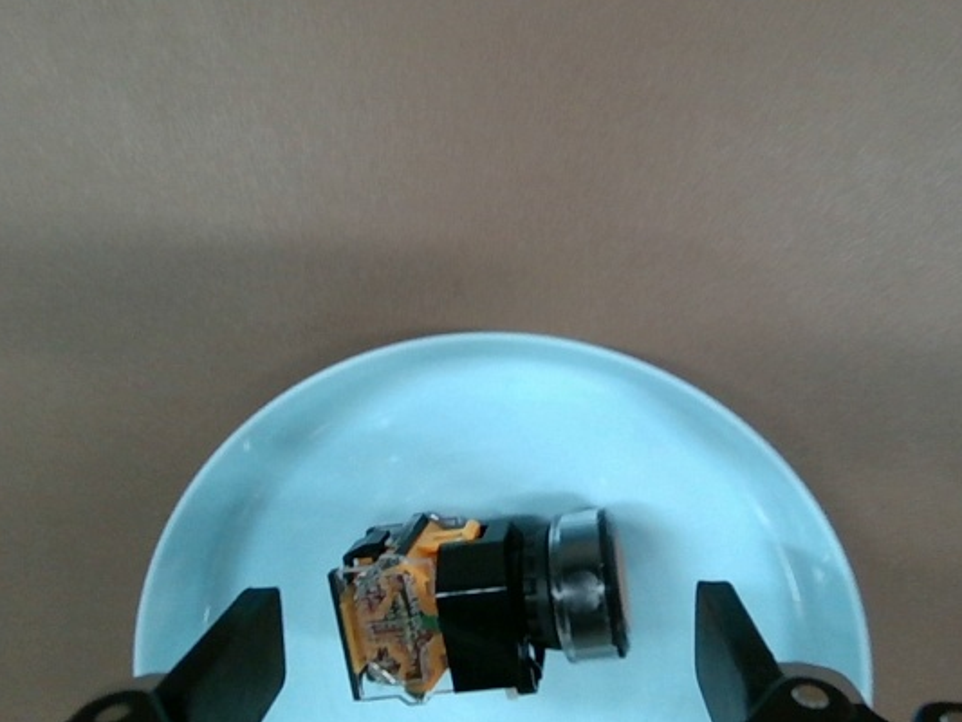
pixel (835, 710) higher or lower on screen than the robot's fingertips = Lower.
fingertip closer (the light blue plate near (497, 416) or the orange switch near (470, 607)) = The orange switch.
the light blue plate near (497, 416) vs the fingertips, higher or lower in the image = Higher.
